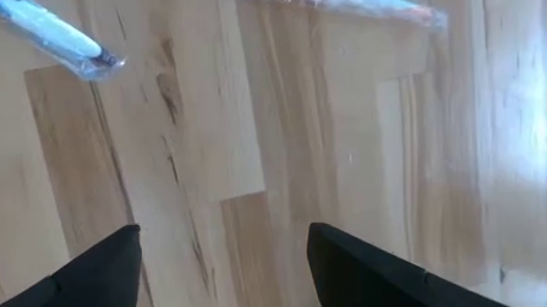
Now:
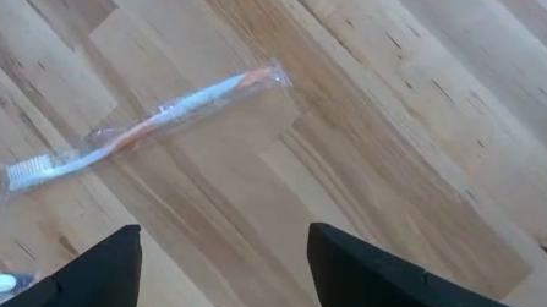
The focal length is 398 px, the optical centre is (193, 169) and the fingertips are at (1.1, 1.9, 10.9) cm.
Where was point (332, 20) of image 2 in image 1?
[493, 9]
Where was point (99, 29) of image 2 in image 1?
out of view
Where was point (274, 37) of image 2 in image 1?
out of view
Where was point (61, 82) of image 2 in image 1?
out of view
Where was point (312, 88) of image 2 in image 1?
[445, 54]
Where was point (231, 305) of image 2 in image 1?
[278, 192]
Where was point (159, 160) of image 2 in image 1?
[297, 27]
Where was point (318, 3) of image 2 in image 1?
out of view
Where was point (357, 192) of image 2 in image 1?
[422, 159]
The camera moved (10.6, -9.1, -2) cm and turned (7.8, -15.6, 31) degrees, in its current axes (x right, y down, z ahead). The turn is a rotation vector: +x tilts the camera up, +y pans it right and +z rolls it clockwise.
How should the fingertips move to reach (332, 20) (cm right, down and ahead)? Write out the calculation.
In image 1: (493, 9)
Lens distortion: small
With the camera's turn undone = (493, 9) rotated by (-7.8, 15.6, -31) degrees = (520, -143)
Shift in x = 520 - 332 = 188 px
Pixels from centre = 520 - 193 = 327 px
Depth = (focal length * move right - pixels from centre * move ahead) / shift = (398 * 10.6 - 327 * (-2)) / 188 = (4218.8 - (-654)) / 188 = 4872.8 / 188 = 25.9 cm
Right of the camera = (x - centre x) * depth / focal length = (332 - 193) * 25.9 / 398 = 9.0 cm
Down from the camera = (y - centre y) * depth / focal length = (20 - 169) * 25.9 / 398 = -9.7 cm
Offset = (right, down, depth) - fingertips = (9.0, -9.7, 25.9) - (1.1, 1.9, 10.9) = (7.9, -11.6, 15.0) cm
Would the fingertips close on that exact spot? no
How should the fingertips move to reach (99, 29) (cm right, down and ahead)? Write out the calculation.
In image 1: out of view, so can't triangulate
Depth by eye ≈ 26.9 cm
Right of the camera = (x - centre x) * depth / focal length = (99 - 193) * 26.9 / 398 = -6.4 cm
Down from the camera = (y - centre y) * depth / focal length = (29 - 169) * 26.9 / 398 = -9.5 cm
Offset = (right, down, depth) - fingertips = (-6.4, -9.5, 26.9) - (1.1, 1.9, 10.9) = (-7.5, -11.4, 16.0) cm
Would the fingertips close on that exact spot? no
